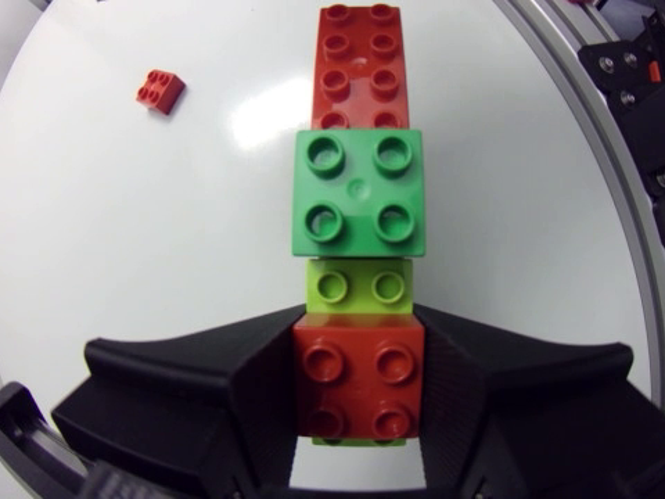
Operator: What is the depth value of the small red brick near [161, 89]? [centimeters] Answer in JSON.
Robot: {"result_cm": 20.2}
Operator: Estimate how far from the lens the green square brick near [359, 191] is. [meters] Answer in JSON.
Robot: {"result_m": 0.077}
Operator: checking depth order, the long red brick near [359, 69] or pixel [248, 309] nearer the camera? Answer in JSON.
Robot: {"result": "long red brick near [359, 69]"}
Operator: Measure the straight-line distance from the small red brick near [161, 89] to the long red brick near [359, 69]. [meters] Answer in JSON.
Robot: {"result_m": 0.194}
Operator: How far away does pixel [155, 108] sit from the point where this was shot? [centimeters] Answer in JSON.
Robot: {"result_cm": 20.7}
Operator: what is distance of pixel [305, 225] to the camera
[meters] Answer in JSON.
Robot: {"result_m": 0.074}
